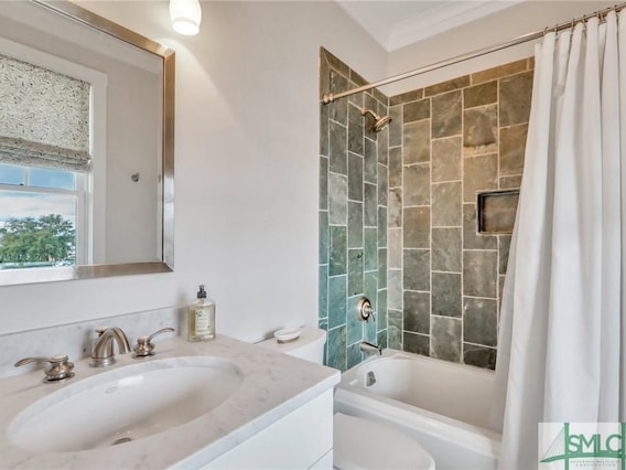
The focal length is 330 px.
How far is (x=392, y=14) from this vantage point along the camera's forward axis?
7.12ft

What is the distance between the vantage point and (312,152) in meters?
1.75

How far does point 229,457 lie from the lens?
57cm

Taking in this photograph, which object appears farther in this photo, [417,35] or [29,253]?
[417,35]

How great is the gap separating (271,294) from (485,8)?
2.16m

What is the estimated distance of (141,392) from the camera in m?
0.84

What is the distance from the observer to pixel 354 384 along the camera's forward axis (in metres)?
1.82

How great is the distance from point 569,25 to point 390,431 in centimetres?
179

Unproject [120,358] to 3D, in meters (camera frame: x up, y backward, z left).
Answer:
(-0.34, -0.90, 0.53)

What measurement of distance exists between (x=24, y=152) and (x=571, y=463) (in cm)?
196

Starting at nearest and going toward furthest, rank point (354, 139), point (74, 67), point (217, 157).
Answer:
point (74, 67) → point (217, 157) → point (354, 139)

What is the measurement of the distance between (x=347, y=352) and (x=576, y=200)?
1339 mm

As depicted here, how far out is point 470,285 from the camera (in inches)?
84.4

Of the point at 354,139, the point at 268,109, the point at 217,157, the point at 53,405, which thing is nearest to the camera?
the point at 53,405

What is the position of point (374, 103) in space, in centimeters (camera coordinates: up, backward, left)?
(89, -228, -41)

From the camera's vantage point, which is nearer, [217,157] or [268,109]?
[217,157]

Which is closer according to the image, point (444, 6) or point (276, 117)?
point (276, 117)

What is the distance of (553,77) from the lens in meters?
1.44

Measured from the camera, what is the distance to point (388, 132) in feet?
7.96

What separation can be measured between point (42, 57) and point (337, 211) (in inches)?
55.5

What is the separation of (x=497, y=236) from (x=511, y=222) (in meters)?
0.11

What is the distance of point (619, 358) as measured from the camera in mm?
1216

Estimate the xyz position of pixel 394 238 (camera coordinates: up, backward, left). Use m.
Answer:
(-0.03, -2.42, -0.57)
